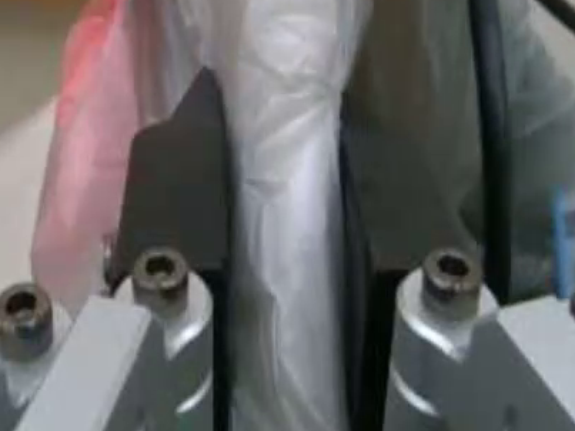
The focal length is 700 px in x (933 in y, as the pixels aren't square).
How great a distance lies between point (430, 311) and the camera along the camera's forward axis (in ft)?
0.303

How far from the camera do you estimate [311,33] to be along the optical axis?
111 millimetres

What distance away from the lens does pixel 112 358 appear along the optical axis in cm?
7.7

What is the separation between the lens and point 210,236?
0.098 m

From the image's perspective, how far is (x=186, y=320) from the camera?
89 mm

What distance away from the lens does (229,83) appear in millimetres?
115

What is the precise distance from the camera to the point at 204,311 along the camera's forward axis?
0.090 m

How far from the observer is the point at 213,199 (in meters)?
0.103
